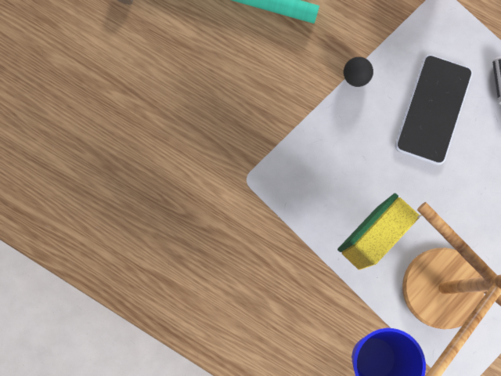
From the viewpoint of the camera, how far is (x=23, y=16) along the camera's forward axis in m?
0.97

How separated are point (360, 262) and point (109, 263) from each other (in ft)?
1.09

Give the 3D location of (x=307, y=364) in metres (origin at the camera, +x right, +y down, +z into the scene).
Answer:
(0.072, 0.225, 0.887)

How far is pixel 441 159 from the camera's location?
922 millimetres

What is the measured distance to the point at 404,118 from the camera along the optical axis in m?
0.93

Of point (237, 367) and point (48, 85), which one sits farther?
point (48, 85)

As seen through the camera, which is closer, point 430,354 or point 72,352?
point 430,354

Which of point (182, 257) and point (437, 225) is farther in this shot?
point (182, 257)

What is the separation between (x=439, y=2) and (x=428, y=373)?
55.5 cm

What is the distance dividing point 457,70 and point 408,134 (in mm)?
113

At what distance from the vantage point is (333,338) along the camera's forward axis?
89.3cm

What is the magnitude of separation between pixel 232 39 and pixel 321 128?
0.572ft

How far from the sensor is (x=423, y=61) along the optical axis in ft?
3.10

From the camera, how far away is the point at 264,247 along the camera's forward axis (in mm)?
912

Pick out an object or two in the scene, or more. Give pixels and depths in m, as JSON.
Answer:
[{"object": "cup", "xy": [388, 355], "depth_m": 0.724}, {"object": "sponge", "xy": [379, 233], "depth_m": 0.730}]

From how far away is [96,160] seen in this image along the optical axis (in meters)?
0.93

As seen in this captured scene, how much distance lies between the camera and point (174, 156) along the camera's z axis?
0.93 meters

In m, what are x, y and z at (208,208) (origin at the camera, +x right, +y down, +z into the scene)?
(-0.055, 0.027, 0.921)
